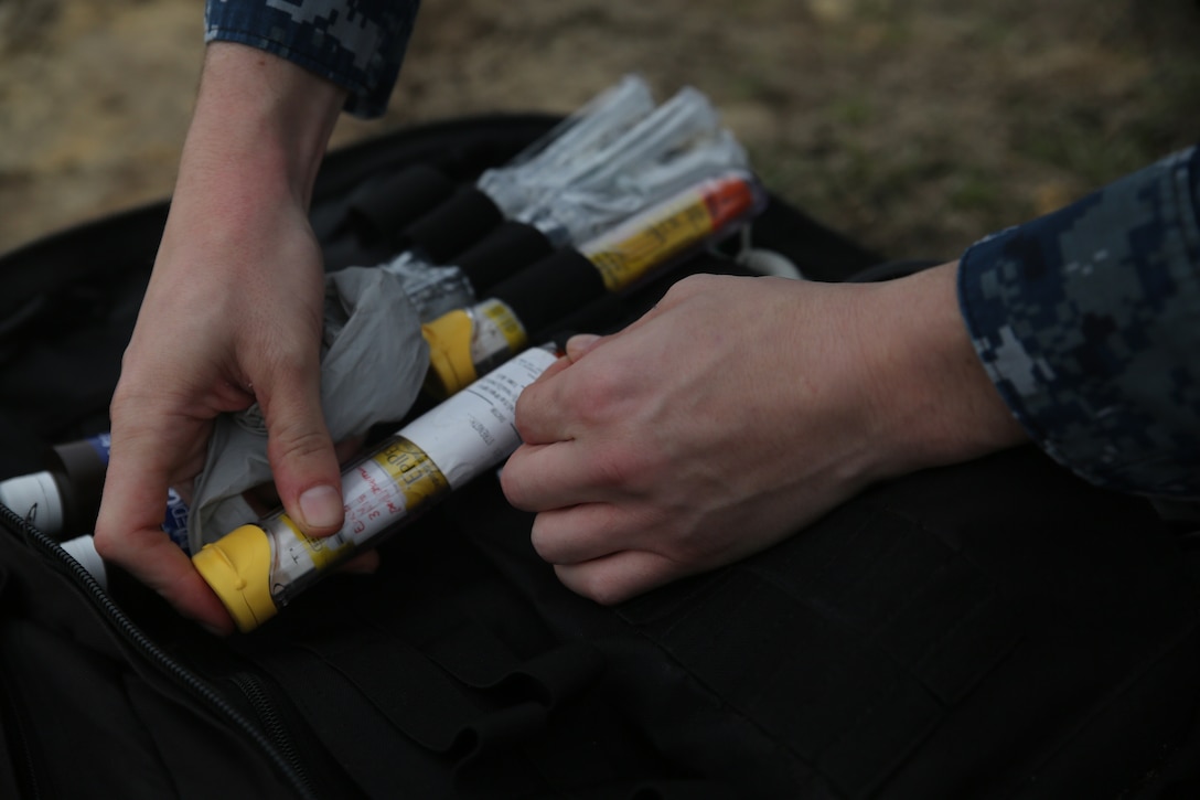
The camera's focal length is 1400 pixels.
camera-to-yellow end cap at [240, 574] distance: 441 millimeters
real length of the yellow end cap at [240, 574]: 31 millimeters
